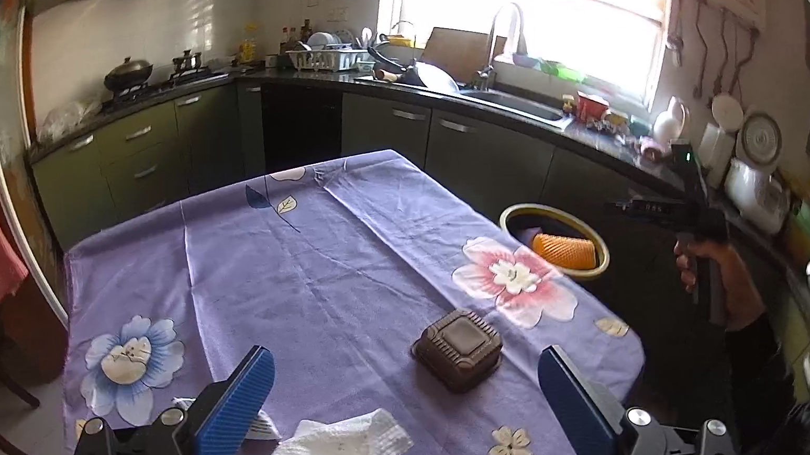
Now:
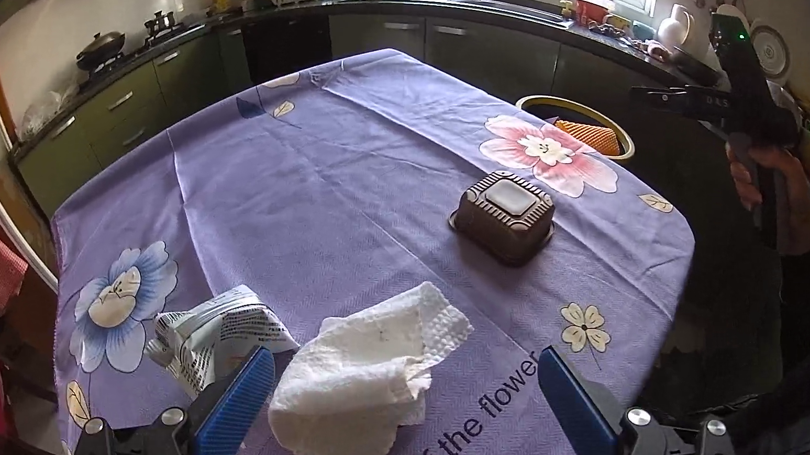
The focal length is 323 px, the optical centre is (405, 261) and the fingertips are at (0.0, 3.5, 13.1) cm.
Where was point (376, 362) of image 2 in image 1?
out of view
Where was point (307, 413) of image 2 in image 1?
out of view
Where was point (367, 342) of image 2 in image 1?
[330, 449]
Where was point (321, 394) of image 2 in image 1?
out of view
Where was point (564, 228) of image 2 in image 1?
[511, 360]
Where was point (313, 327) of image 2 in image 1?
[293, 423]
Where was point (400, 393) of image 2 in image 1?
out of view
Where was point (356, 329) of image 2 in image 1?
[323, 439]
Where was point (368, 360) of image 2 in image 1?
out of view
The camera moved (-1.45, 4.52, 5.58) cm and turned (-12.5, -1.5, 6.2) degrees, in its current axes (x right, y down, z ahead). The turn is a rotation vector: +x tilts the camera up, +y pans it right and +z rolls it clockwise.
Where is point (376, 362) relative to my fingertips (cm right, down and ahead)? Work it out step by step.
Match in image 1: out of view, so can't triangulate
Depth by eye ≈ 13.3 cm
Right of the camera = (x − centre x) × depth ÷ focal length = (376 − 405) × 13.3 ÷ 323 = -1.2 cm
Down from the camera = (y − centre y) × depth ÷ focal length = (362 − 261) × 13.3 ÷ 323 = 4.2 cm
Offset = (right, down, depth) − fingertips = (-1.2, 4.2, 13.3) − (0.0, 3.5, 13.1) = (-1.2, 0.7, 0.2) cm
Between the fingers? yes
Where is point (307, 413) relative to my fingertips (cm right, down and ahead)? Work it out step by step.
Match in image 1: out of view, so can't triangulate
Depth by eye ≈ 11.3 cm
Right of the camera ≈ -3.8 cm
Down from the camera ≈ 6.0 cm
Offset = (right, down, depth) − fingertips = (-3.8, 6.0, 11.3) − (0.0, 3.5, 13.1) = (-3.8, 2.5, -1.8) cm
Between the fingers? no
